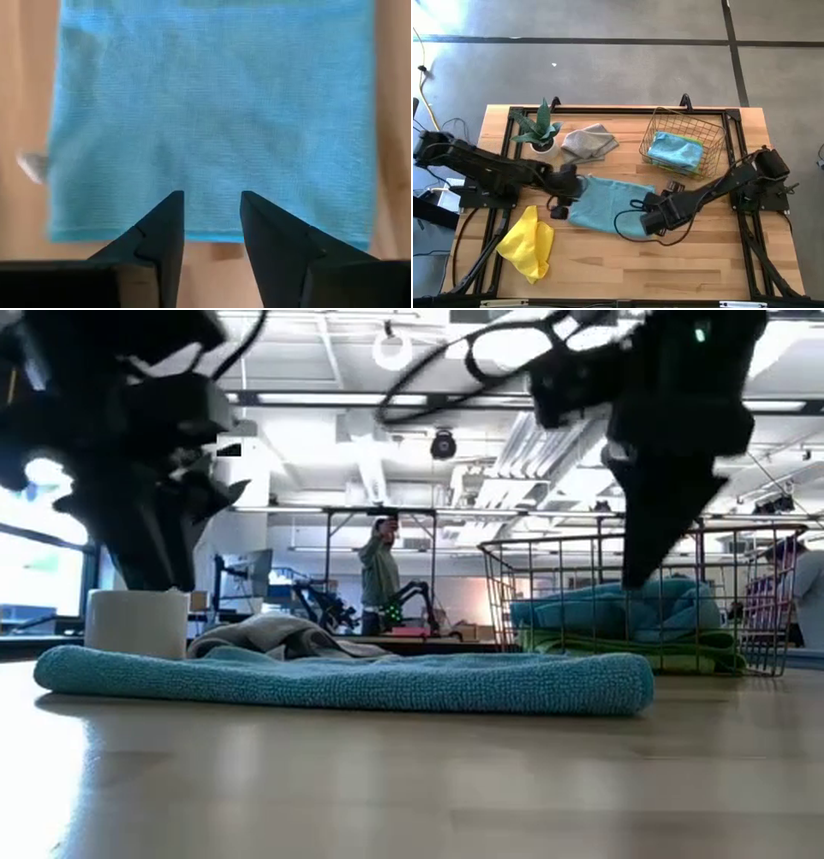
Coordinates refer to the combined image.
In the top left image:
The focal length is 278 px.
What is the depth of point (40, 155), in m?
0.178
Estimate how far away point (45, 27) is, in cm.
18.7
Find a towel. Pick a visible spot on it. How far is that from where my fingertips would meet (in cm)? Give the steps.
Where the fingertips would meet: at (216, 204), depth ≈ 11.0 cm
Towel: at (211, 120), depth ≈ 17.3 cm
Forward = object depth - fingertip depth = 17.3 - 11.0 = 6.3 cm
Right of the fingertips ≈ 0.2 cm
Down from the fingertips ≈ -4.2 cm
Straight-line distance = sqrt(forward^2 + right^2 + down^2) = sqrt(6.3^2 + 0.2^2 + (-4.2)^2) = 7.6 cm
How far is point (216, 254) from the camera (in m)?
0.164
